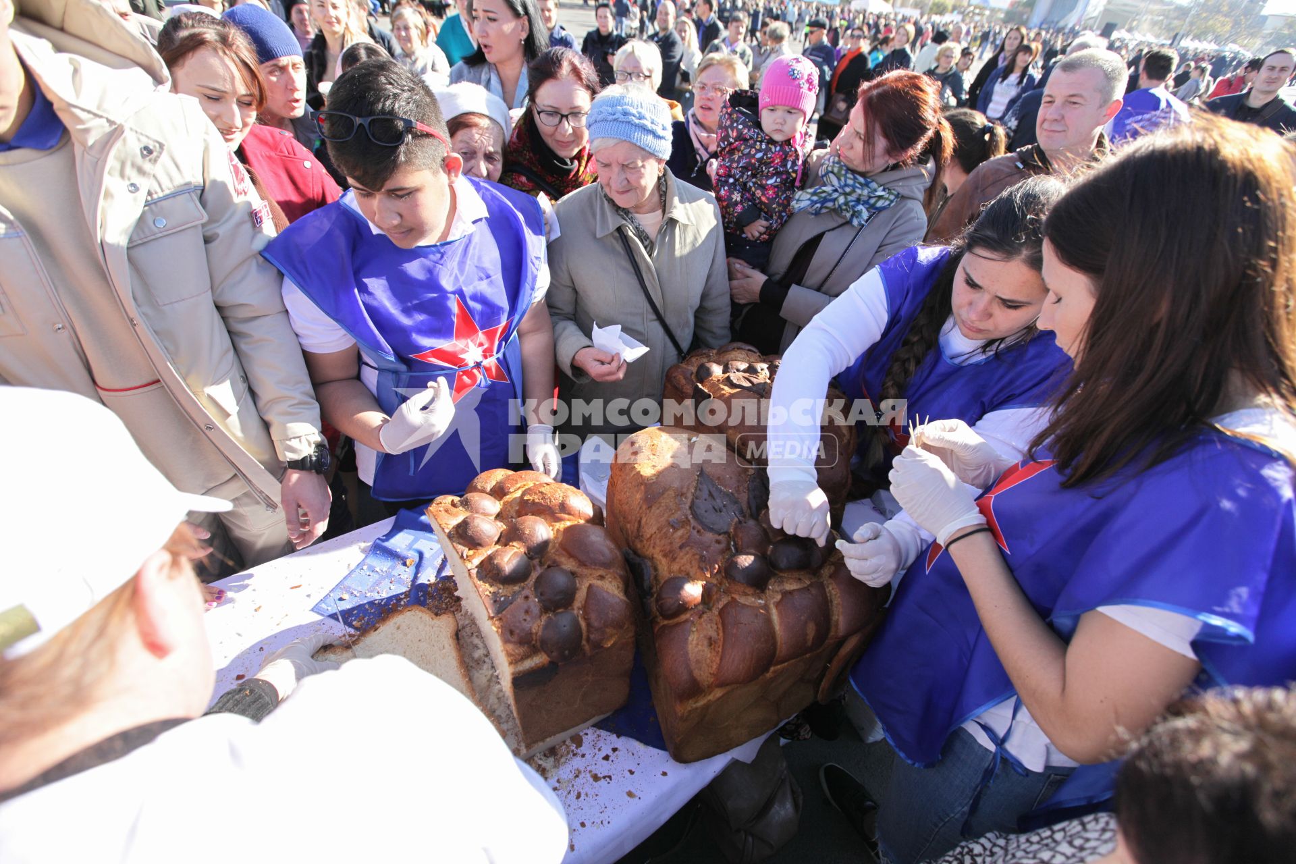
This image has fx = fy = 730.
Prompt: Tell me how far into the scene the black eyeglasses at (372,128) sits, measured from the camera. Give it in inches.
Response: 41.0

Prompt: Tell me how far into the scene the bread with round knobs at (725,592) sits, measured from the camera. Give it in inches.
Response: 37.3

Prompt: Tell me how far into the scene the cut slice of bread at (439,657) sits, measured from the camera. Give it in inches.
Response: 40.3

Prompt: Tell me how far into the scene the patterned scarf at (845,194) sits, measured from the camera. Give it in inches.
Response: 60.7

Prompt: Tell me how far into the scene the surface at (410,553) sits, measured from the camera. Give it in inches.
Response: 47.7

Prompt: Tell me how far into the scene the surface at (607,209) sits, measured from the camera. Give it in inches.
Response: 55.9

